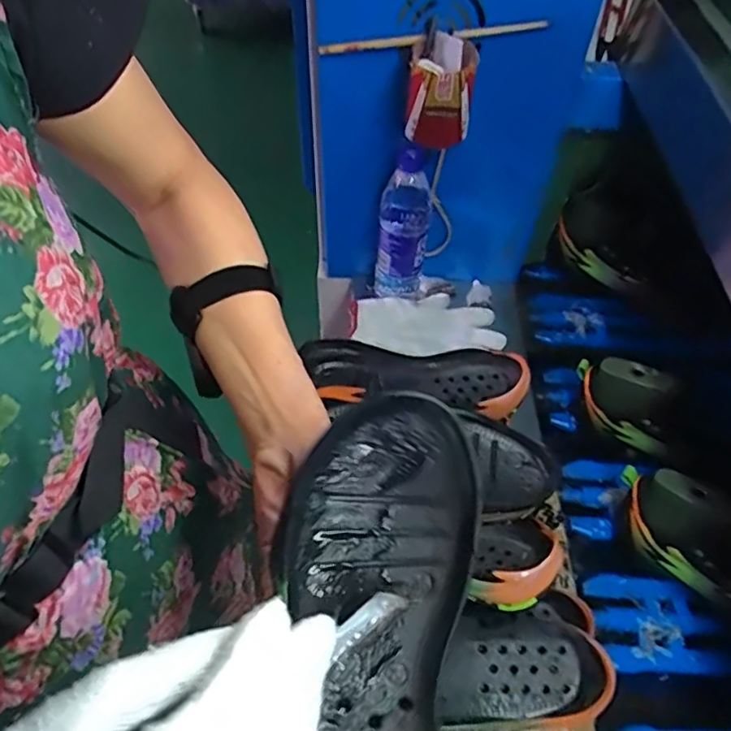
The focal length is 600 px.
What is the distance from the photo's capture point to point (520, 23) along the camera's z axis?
0.595 m

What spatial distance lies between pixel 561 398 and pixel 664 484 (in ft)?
0.685

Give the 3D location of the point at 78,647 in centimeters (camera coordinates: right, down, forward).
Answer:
(-16.4, 16.1, 34.1)

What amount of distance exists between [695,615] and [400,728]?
1.518 ft

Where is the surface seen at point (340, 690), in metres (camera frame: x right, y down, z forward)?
(-0.012, 0.161, 0.296)

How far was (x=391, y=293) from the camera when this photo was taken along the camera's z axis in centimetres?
82.9

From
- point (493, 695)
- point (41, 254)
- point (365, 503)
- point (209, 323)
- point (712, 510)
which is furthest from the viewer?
point (712, 510)

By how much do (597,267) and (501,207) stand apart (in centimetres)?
18.0

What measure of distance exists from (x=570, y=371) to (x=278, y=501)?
1.803 ft

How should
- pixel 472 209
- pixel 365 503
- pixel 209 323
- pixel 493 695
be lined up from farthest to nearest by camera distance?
1. pixel 472 209
2. pixel 493 695
3. pixel 209 323
4. pixel 365 503

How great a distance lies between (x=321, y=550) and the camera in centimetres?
29.9

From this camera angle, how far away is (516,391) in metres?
0.631

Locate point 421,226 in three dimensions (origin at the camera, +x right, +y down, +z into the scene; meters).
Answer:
(0.069, -0.174, 0.744)

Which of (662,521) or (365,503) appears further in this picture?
(662,521)

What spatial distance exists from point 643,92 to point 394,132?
0.251 meters

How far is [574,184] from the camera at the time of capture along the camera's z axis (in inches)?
33.21

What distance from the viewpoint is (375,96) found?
636 millimetres

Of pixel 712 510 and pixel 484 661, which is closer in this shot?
pixel 484 661

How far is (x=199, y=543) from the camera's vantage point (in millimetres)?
473

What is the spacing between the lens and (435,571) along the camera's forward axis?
0.994 feet

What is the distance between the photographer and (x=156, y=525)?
0.400 meters

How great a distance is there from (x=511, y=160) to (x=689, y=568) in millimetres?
495
